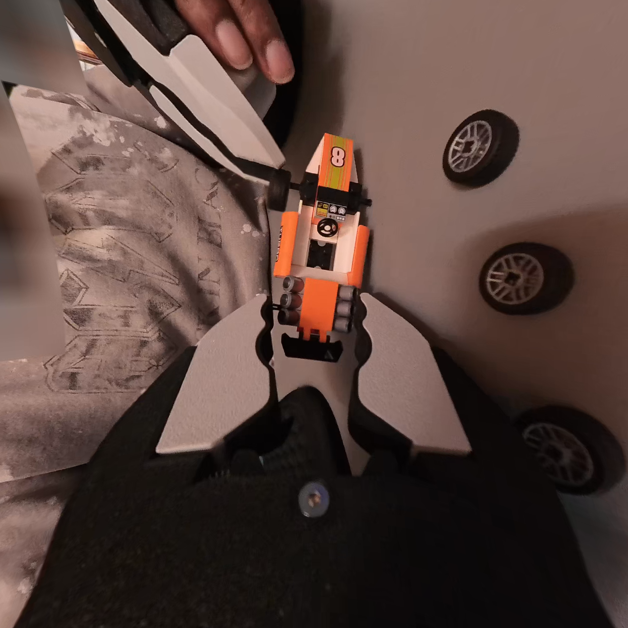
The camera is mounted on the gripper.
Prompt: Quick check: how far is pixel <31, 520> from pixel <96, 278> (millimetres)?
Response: 219

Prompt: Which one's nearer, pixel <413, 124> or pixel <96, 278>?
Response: pixel <413, 124>

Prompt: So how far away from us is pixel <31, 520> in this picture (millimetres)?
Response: 229

